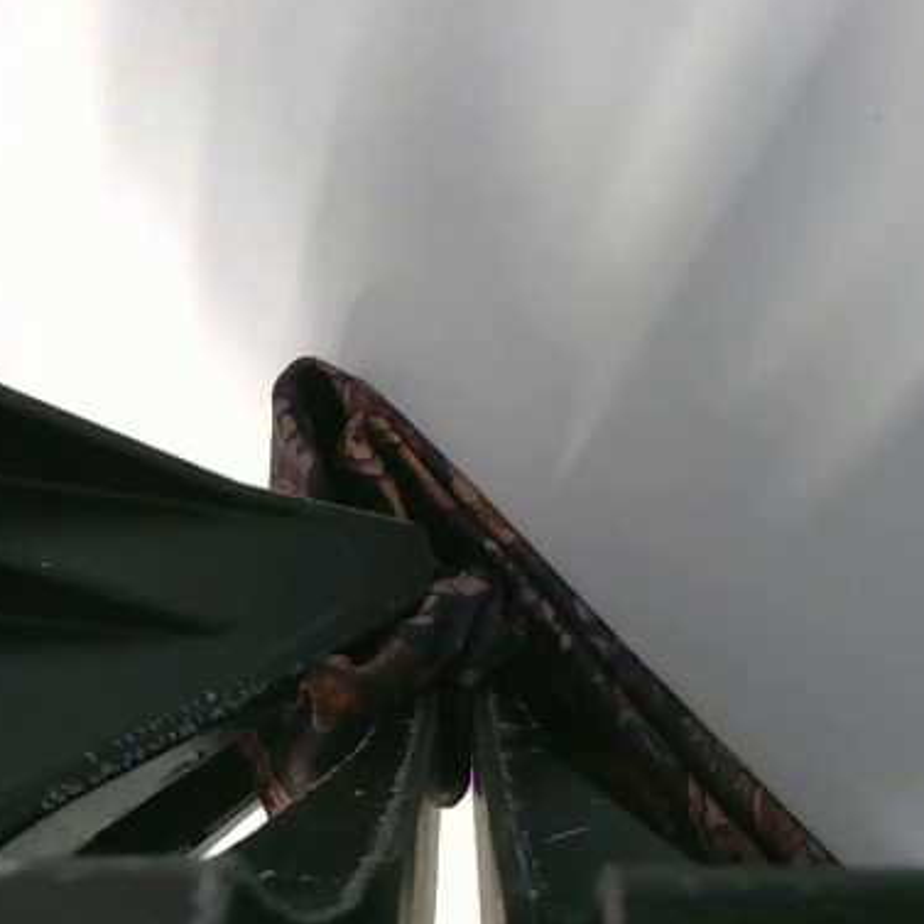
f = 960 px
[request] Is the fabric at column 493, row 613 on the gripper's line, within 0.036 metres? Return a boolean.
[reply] True
